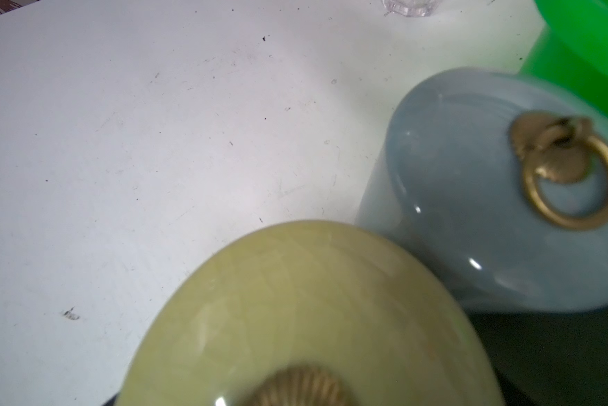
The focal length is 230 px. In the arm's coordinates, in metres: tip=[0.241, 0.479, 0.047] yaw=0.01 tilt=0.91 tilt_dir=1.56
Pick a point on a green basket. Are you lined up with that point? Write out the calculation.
Green basket: pixel (591, 51)
Going straight down, the gripper lands at: (315, 337)
Gap right in the picture ≈ 0.100 m
Gap up in the picture ≈ 0.093 m
Picture right, in the arm's axes = (cos(yaw), sin(yaw)) = (cos(0.01), sin(0.01)) = (1.000, 0.010)
Picture up, in the arm's axes = (-sin(yaw), cos(yaw)) = (-0.010, 1.000)
Move = gap right · picture right + gap up · picture up = 0.100 · (1.000, 0.010) + 0.093 · (-0.010, 1.000) = (0.099, 0.094) m
Target = tip + move = (0.241, 0.479) + (0.099, 0.094) = (0.340, 0.573) m
Distance to move = √(0.099² + 0.094²) = 0.137 m
Lined up (within 0.02 m)? 0.137 ≥ 0.02, so no
